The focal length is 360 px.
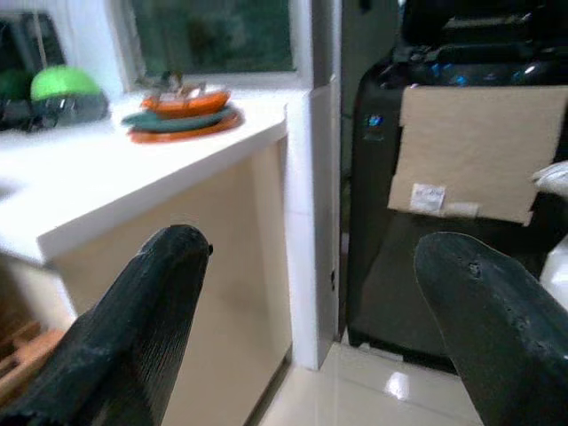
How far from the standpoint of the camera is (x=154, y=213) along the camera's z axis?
48.8cm

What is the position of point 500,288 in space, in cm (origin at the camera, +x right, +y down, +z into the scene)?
(4.1, 1.5, 6.8)

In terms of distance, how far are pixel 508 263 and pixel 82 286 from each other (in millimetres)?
447

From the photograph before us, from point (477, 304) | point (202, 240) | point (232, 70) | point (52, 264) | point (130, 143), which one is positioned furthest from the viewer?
point (232, 70)

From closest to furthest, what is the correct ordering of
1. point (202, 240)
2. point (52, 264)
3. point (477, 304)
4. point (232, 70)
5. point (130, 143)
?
point (477, 304) < point (202, 240) < point (52, 264) < point (130, 143) < point (232, 70)

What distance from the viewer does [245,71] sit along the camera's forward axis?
0.838 m

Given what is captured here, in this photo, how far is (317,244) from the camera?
851 mm

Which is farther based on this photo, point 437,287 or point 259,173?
point 259,173

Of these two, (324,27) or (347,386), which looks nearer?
(324,27)

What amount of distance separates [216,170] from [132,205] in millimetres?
166

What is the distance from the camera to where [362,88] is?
79.8 centimetres

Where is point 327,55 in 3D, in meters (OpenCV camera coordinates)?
(0.090, -0.317, 0.741)

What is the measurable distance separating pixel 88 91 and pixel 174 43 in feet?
0.796

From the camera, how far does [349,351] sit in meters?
0.993

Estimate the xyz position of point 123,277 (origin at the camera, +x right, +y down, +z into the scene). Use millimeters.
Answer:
(-32, 14, 72)

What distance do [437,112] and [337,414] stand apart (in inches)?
28.48

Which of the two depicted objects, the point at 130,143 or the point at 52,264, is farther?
the point at 130,143

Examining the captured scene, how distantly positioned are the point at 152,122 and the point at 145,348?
2.105 feet

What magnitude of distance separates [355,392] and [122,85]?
97.7 centimetres

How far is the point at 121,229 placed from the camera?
0.443 metres

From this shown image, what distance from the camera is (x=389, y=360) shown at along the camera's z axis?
957mm

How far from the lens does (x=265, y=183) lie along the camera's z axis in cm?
77.2

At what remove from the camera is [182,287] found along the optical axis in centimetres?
8.2
